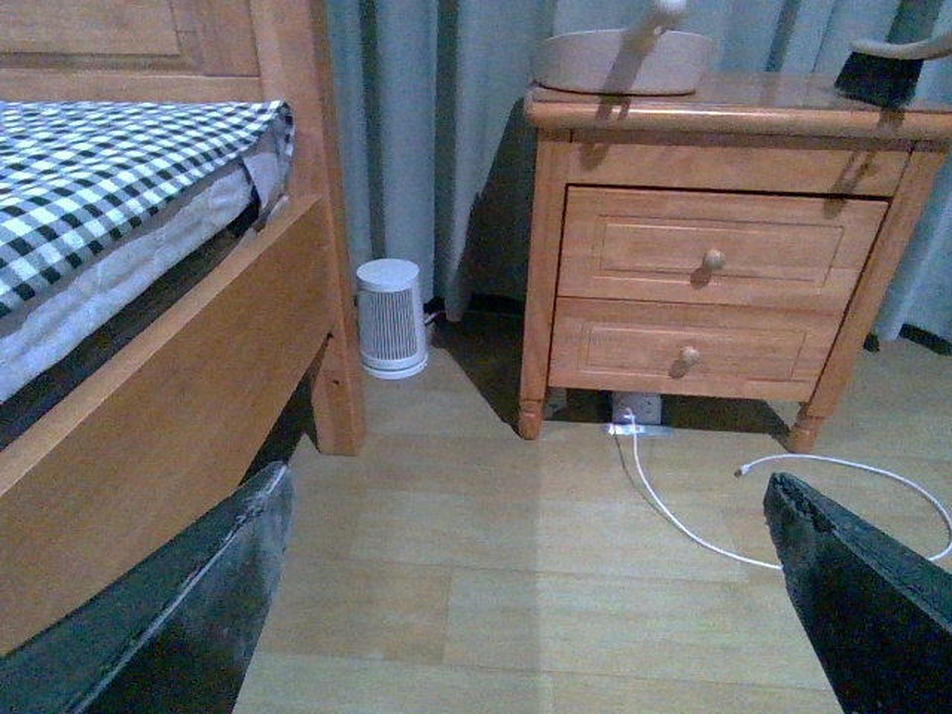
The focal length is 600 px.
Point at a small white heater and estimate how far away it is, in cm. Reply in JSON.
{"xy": [390, 317], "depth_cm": 105.3}
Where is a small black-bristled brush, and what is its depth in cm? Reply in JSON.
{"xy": [893, 67], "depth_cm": 66.6}
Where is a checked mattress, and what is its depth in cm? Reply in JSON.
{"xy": [106, 179], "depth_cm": 36.9}
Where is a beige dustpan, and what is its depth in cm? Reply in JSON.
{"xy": [624, 58], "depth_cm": 66.5}
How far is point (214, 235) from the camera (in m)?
0.498
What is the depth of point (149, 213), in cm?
38.5
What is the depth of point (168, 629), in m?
0.067
